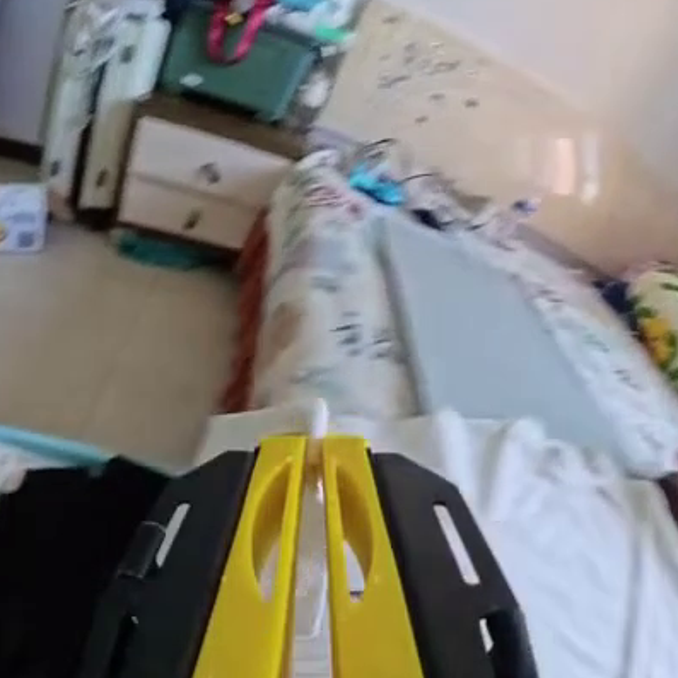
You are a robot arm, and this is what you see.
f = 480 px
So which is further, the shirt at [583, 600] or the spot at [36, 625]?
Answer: shirt at [583, 600]
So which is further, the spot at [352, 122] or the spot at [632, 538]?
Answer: spot at [352, 122]
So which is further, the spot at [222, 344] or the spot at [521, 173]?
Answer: spot at [521, 173]
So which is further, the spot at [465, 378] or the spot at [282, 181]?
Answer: spot at [282, 181]
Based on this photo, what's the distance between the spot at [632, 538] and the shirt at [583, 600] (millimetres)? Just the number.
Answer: 176
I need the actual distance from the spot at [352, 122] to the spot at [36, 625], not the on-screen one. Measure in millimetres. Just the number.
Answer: 1716
